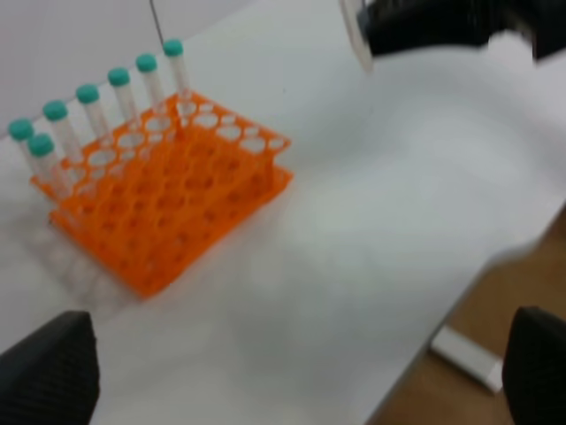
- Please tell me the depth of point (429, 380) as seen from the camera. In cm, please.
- 122.4 cm
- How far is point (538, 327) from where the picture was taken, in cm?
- 11.0 cm
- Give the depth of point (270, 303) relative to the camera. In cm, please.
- 49.2 cm
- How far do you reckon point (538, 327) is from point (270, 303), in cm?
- 39.3 cm
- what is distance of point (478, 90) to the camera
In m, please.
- 0.730 m
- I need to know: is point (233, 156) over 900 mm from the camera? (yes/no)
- no
